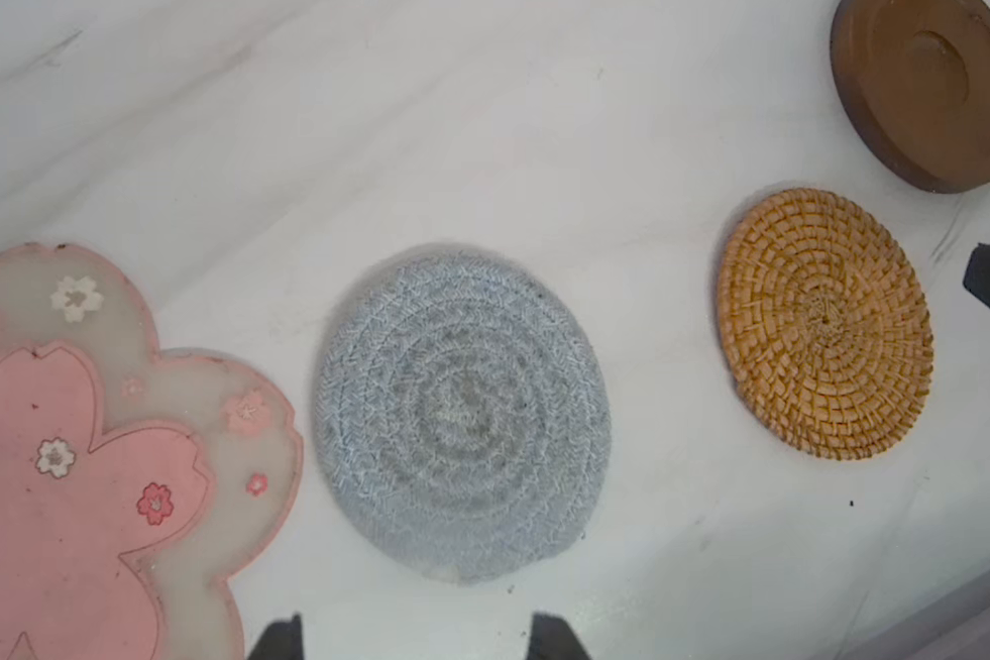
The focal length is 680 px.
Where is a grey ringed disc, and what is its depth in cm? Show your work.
Position in the image: (459, 420)
Edges: (316, 466), (595, 359)
Size in the image = √((595 - 316)² + (466 - 359)²) = 299 px
Actual size ≈ 10.7 cm
Distance from the camera = focal length × actual size / size in the image = 680 × 10.7 / 299 = 24.3 cm
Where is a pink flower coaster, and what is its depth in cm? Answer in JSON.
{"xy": [6, 537], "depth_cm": 19.5}
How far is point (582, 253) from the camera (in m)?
0.265
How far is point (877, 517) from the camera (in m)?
0.278
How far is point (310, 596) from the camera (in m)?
0.214
